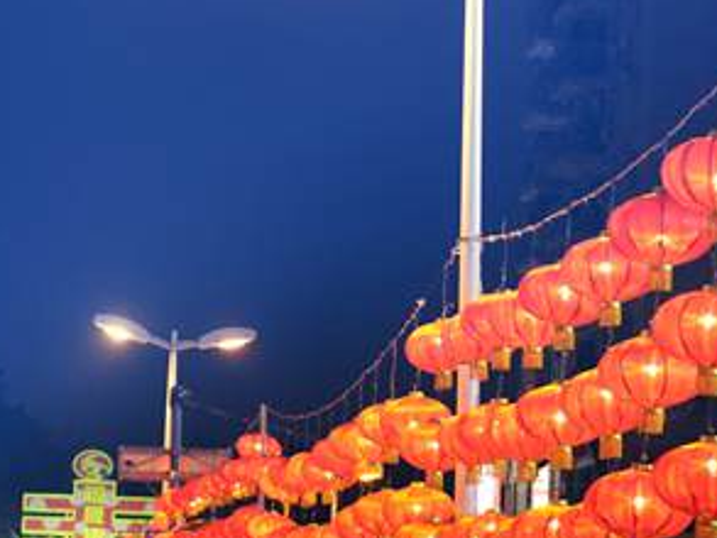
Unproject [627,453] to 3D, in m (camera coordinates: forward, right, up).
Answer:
(67.18, 7.20, -4.96)

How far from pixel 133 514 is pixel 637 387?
5477 centimetres

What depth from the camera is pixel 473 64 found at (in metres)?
21.2

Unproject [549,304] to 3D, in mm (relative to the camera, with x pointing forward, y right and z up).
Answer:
(20263, 1534, -285)

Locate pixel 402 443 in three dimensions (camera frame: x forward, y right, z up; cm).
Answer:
(2683, 47, -186)

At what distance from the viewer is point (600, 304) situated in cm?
1960

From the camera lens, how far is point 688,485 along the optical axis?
63.1 ft

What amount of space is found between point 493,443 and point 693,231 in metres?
4.45

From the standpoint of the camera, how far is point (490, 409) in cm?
2194

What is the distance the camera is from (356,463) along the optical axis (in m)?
29.9

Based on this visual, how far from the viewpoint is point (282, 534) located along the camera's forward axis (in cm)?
3878

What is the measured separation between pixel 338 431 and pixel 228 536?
40.7 ft

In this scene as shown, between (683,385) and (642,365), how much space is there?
48 centimetres

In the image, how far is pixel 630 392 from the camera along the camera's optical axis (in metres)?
19.8

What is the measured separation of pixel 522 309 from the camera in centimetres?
2077

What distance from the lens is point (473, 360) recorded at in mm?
21750
